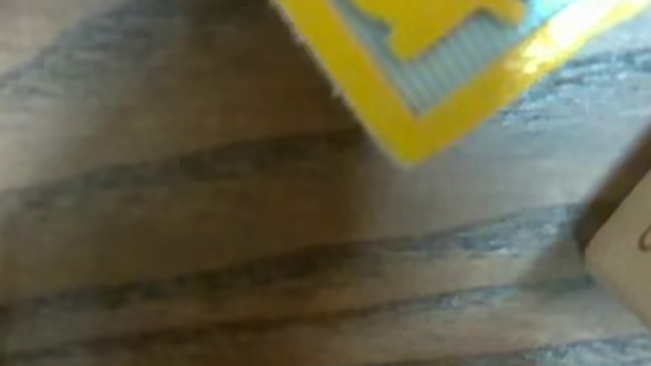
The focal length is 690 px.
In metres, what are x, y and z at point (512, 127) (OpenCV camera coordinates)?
(0.023, -0.007, 0.085)

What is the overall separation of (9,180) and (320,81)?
0.138ft

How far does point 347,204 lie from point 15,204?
4.3cm

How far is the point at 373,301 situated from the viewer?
9.1 centimetres

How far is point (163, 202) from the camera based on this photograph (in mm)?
88

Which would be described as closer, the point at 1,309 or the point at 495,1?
the point at 495,1

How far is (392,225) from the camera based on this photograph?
8.8cm

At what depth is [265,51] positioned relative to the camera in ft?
0.275

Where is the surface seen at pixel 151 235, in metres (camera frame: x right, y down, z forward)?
(-0.023, 0.007, 0.089)

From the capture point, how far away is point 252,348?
0.093 meters

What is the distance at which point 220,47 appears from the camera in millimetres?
84

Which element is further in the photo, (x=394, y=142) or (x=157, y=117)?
(x=157, y=117)

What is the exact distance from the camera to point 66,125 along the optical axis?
0.086m

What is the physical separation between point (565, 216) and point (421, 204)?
0.060ft

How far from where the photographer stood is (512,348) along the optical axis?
3.62 inches

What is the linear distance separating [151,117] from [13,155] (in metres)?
0.019

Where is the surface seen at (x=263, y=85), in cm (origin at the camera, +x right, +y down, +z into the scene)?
(-0.8, -1.2, 8.5)

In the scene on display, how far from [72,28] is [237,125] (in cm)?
2.3

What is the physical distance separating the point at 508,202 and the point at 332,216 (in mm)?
22

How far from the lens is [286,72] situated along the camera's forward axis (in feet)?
0.277
